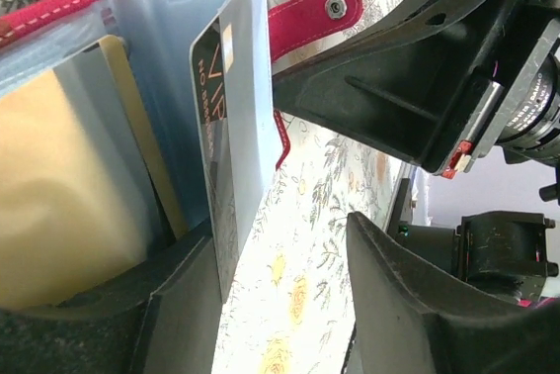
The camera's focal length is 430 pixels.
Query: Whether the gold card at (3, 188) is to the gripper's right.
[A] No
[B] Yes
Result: [A] No
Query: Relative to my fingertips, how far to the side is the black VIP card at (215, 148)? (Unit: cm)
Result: Left 1.9cm
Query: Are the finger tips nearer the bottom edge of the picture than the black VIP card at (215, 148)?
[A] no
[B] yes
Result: [B] yes
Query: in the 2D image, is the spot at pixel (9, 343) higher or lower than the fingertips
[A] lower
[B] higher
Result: [A] lower
